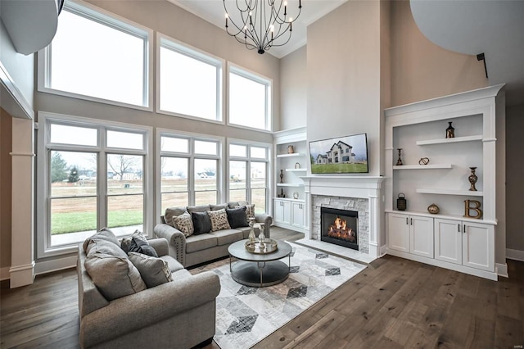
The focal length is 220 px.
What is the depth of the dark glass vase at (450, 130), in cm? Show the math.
Edge pixels: (450, 121), (450, 138)
True span ~ 30.2 cm
Span in the image = 138 - 121 = 17 px
Depth = focal length * true span / span in the image = 220 * 30.2 / 17 = 390.8 cm
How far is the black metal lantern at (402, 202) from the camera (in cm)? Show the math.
Edge pixels: (401, 192), (401, 210)
True span ~ 36.5 cm
Span in the image = 210 - 192 = 18 px
Depth = focal length * true span / span in the image = 220 * 36.5 / 18 = 446.1 cm
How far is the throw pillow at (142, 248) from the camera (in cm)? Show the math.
Edge pixels: (129, 248), (158, 255)
True span ~ 34.1 cm
Span in the image = sqrt((158 - 129)**2 + (255 - 248)**2) = 30 px
Depth = focal length * true span / span in the image = 220 * 34.1 / 30 = 250.1 cm
